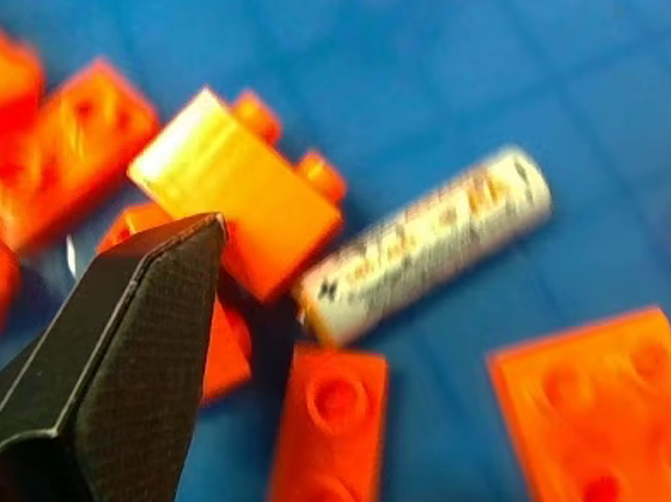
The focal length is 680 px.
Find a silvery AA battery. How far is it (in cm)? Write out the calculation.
Pixel: (408, 253)
Endpoints: (303, 320), (540, 172)
Size in pixels = sqrt((540 - 303)^2 + (320 - 172)^2) = 279 px
Physical size: about 4.8 cm
Depth = focal length * physical size / size in pixels = 680 * 4.8 / 279 = 11.7 cm
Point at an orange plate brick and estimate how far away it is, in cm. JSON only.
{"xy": [637, 497], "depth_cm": 9.9}
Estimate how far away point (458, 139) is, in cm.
13.2
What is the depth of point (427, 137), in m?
0.131
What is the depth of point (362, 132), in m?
0.129
